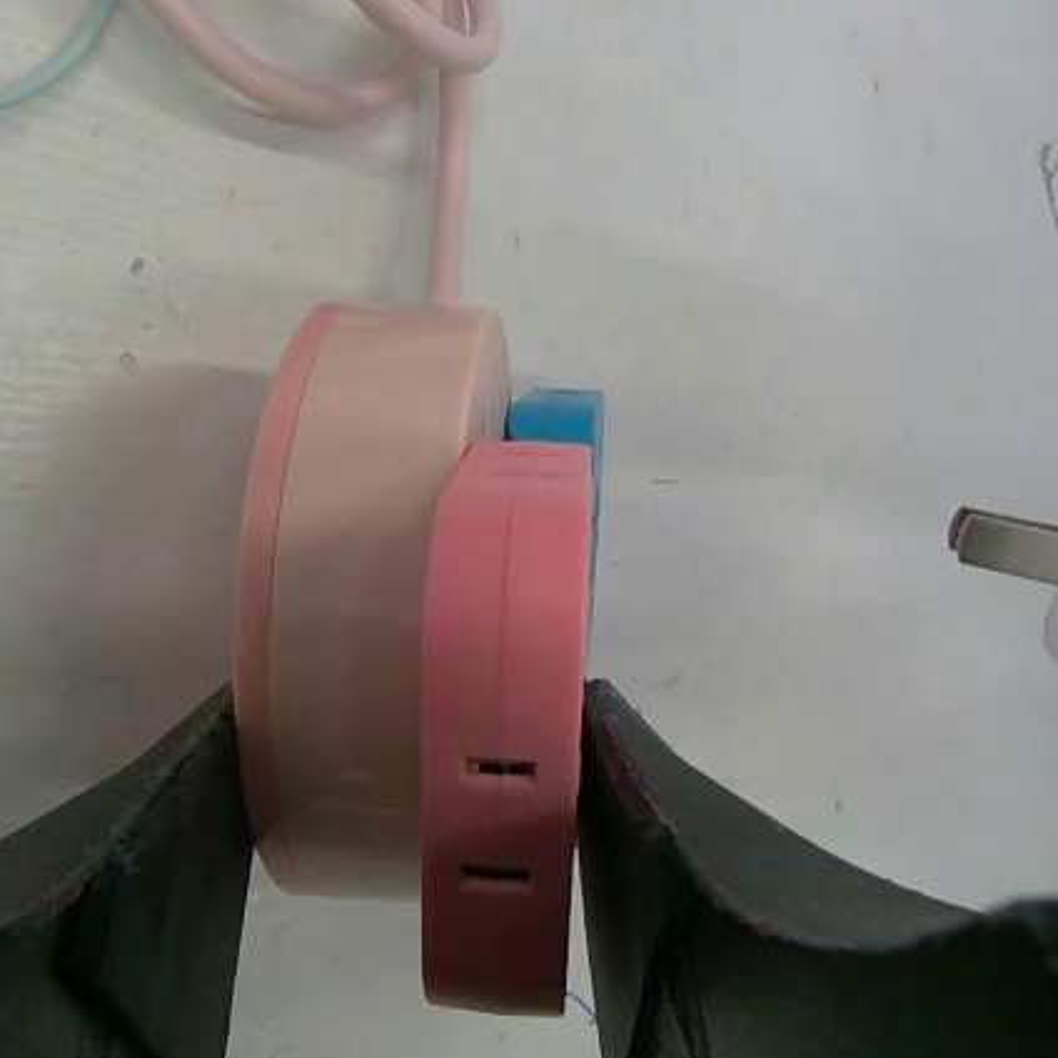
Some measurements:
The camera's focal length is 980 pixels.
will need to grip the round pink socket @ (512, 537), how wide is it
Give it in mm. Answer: 18
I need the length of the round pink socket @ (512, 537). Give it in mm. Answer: 70
